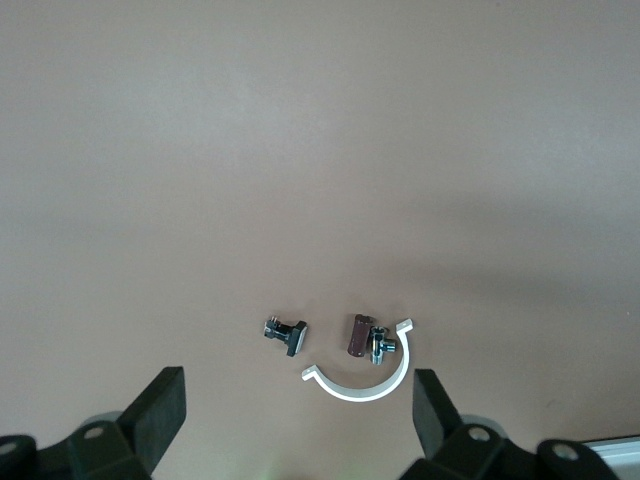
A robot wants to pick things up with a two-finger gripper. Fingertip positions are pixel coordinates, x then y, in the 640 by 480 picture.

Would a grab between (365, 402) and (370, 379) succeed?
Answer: Yes

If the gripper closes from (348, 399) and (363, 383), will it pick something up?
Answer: Yes

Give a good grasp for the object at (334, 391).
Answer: [[370, 374], [405, 390]]

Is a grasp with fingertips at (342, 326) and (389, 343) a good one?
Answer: No

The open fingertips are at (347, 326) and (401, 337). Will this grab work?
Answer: No

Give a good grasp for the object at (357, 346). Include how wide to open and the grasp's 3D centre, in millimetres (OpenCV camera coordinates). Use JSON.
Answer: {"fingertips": [[343, 329], [391, 356]], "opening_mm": 90, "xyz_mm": [72, 159, 623]}

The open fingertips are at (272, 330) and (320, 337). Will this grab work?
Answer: No

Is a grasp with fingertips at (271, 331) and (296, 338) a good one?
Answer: No

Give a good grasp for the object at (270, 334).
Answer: [[286, 316], [290, 358]]

